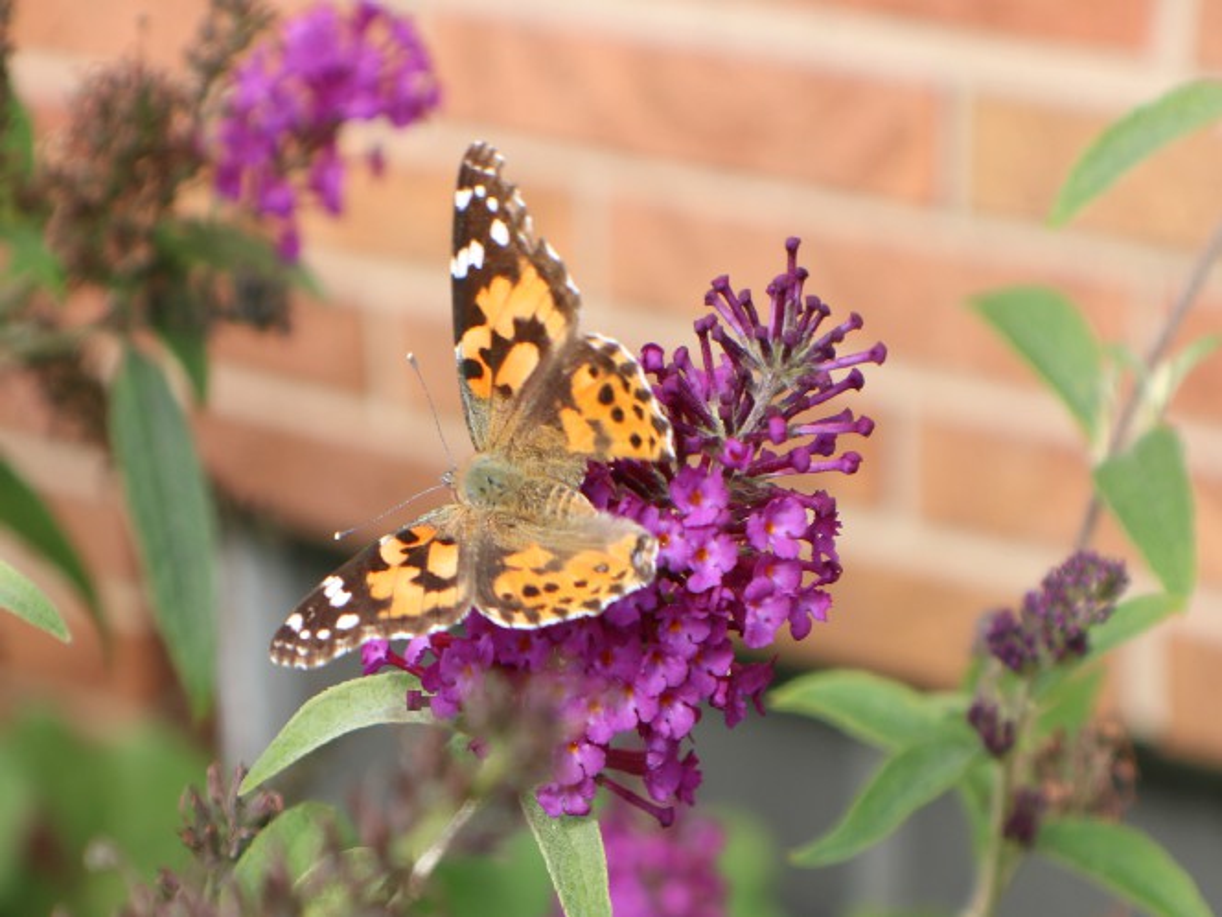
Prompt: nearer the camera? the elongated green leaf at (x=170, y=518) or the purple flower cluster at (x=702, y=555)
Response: purple flower cluster

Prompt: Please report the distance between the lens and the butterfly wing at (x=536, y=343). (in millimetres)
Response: 322

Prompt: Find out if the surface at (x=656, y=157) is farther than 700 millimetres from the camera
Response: No

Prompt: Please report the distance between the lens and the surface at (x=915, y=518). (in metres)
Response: 0.518

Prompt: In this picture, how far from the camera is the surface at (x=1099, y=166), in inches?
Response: 13.1

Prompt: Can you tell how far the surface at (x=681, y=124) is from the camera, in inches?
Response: 20.2

